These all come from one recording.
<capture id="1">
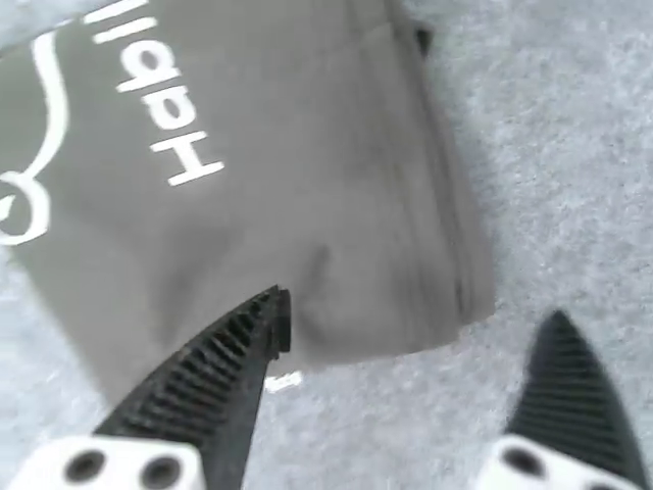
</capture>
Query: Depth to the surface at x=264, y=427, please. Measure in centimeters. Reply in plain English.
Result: From the viewpoint of this photo, the surface at x=264, y=427 is 22.1 cm away.
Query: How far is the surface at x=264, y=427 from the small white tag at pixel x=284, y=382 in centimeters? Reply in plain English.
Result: Measured in 3D, the distance from the surface at x=264, y=427 to the small white tag at pixel x=284, y=382 is 2.7 cm.
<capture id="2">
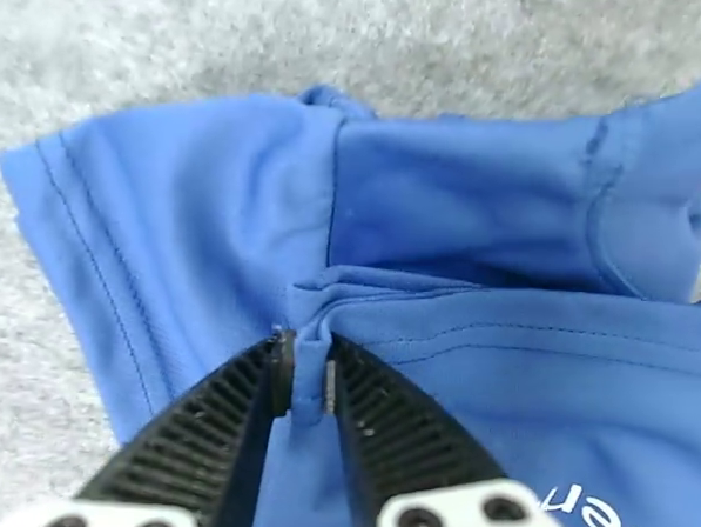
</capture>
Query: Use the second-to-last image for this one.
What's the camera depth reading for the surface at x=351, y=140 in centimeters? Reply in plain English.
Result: The surface at x=351, y=140 has a depth from the camera of 17.5 cm.
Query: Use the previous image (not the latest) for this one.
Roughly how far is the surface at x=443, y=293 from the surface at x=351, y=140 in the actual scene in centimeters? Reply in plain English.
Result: Taking depth into account, the surface at x=443, y=293 and the surface at x=351, y=140 are 7.3 cm apart.
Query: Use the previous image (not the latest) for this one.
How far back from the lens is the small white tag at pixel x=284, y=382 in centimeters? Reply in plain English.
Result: The camera is separated from the small white tag at pixel x=284, y=382 by 21.3 cm.
